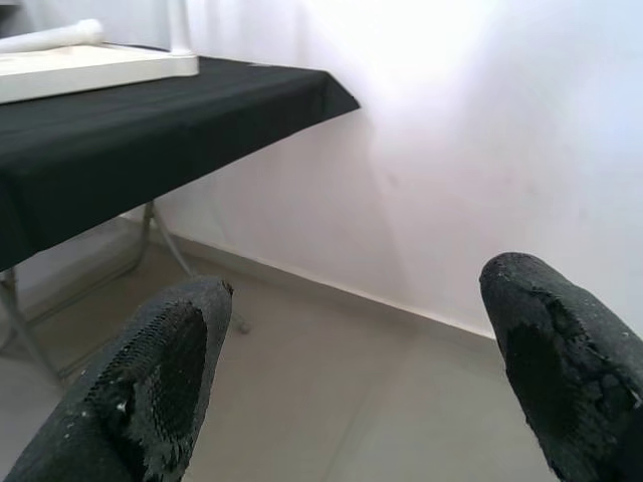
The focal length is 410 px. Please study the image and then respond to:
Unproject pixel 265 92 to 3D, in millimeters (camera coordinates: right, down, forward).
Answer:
(-100, -257, 728)

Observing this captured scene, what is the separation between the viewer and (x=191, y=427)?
3.02 inches

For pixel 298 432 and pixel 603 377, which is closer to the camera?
pixel 603 377

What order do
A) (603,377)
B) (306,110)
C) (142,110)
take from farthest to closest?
(306,110) → (142,110) → (603,377)

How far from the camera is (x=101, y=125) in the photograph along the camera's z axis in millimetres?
497

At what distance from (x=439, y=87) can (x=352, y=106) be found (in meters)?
0.183

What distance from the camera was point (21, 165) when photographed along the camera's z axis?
1.359 ft

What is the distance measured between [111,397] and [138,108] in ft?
1.938

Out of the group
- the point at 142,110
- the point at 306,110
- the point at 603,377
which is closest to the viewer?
the point at 603,377

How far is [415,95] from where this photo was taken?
84.4 centimetres

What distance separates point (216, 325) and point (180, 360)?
2.8 cm

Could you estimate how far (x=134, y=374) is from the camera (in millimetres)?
62

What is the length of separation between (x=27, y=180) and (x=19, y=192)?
0.048ft

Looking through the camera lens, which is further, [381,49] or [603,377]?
[381,49]

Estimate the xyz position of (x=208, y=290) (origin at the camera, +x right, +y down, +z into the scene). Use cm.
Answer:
(-2.7, 1.3, 9.7)

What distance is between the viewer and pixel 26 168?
417 mm

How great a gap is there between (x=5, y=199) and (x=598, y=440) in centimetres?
50.3

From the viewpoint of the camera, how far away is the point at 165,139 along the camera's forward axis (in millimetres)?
551

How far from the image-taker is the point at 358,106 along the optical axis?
2.894ft

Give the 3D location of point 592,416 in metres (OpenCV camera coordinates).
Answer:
(0.041, 0.027, 0.061)

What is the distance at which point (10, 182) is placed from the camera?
0.408 m

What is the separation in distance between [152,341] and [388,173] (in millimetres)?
922
